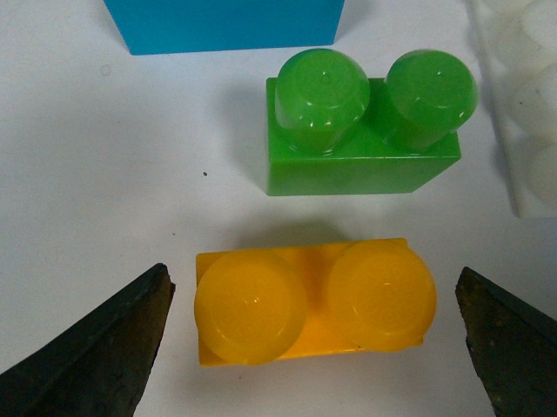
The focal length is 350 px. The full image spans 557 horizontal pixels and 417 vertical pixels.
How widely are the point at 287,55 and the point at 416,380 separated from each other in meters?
0.146

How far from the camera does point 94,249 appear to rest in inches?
5.28

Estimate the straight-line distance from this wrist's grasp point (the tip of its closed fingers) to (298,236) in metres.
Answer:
0.038

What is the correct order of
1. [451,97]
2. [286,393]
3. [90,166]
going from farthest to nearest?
[90,166], [286,393], [451,97]

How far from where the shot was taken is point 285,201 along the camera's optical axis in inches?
5.62

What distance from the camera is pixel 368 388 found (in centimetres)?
12.5

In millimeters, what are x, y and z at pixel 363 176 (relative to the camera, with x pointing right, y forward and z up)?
(30, 123, 13)

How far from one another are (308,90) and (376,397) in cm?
10.8

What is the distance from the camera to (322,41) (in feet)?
0.523

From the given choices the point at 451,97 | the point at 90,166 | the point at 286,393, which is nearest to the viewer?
the point at 451,97

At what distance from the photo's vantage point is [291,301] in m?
0.076

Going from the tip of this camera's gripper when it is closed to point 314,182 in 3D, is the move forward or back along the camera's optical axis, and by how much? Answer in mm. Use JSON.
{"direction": "forward", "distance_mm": 26}

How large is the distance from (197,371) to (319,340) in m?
0.055

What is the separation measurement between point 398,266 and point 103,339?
2.53 inches

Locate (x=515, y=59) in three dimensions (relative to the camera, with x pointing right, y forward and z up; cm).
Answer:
(10.4, 15.1, 6.8)

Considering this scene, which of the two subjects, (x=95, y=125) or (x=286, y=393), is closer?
(x=286, y=393)

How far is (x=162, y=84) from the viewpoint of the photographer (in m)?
0.155

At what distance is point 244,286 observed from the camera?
7.6 centimetres

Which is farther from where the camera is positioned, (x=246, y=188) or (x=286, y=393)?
(x=246, y=188)

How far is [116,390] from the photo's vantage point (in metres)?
0.074

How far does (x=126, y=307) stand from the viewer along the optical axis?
78 millimetres

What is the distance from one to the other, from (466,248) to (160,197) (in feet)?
0.416

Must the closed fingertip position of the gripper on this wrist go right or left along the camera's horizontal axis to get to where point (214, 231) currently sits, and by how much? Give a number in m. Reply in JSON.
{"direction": "left", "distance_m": 0.035}

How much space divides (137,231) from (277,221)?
0.056 m

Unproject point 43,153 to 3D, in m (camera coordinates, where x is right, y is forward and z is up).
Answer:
(-0.098, 0.144, 0.025)

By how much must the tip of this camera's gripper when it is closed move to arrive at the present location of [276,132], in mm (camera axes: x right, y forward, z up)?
(-11, 6, 44)
